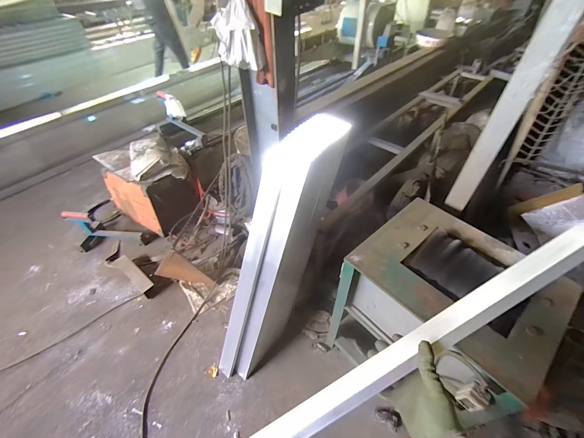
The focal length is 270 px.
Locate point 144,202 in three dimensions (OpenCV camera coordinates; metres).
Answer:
(-0.925, -0.102, 1.680)

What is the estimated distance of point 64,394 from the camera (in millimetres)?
1282

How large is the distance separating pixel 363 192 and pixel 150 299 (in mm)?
1367

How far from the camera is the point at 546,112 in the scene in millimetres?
1433

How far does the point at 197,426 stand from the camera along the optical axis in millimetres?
1212

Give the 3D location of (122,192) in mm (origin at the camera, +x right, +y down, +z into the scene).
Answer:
(-1090, -172, 1721)

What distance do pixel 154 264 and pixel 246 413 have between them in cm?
102.1

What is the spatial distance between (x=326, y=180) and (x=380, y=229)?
0.279 m

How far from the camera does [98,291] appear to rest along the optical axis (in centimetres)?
162.8

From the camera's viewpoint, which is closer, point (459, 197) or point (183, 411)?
point (459, 197)

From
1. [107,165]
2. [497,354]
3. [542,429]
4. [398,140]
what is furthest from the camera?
[398,140]

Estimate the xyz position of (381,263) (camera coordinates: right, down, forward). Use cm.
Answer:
(30.1, 14.9, 89.9)

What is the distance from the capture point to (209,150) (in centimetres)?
191.0

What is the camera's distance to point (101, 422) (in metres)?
1.212

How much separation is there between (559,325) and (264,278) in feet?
3.013

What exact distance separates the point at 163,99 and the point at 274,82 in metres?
1.104

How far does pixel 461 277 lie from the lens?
0.889 meters

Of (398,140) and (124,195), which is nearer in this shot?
(124,195)

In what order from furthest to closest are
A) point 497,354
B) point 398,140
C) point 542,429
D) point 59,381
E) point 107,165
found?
point 398,140 → point 107,165 → point 59,381 → point 542,429 → point 497,354

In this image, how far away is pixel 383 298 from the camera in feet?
3.220

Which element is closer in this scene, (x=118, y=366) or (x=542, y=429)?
(x=542, y=429)

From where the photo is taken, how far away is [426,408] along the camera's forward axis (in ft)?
1.396

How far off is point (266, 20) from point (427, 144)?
143.5 cm
